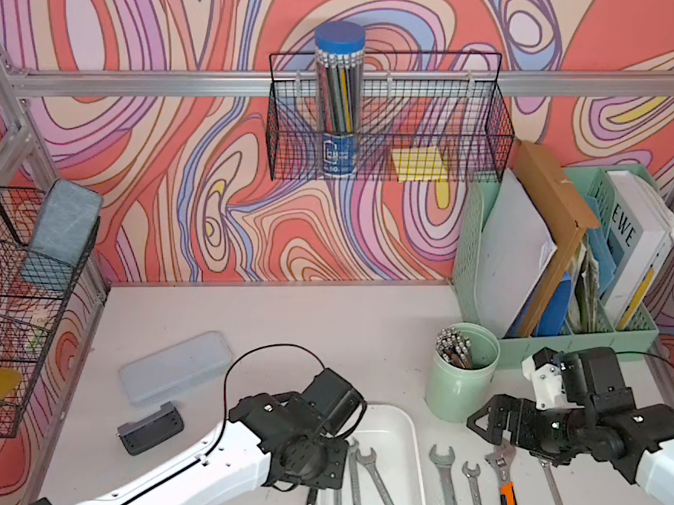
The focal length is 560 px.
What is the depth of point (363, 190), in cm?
109.5
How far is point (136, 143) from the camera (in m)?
1.010
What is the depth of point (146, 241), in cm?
117.2
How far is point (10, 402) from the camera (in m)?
0.669
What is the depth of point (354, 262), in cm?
122.8
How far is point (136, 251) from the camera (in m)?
1.192
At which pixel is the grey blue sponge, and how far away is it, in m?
(69, 216), 0.820 m
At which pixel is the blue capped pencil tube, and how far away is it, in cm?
(340, 80), 75.4 cm
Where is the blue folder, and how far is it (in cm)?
(553, 317), 102.0 cm
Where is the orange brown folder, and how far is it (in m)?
(564, 217), 0.867 m
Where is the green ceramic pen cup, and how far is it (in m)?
(460, 379), 0.936 m
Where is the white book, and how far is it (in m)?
(644, 231), 0.937 m
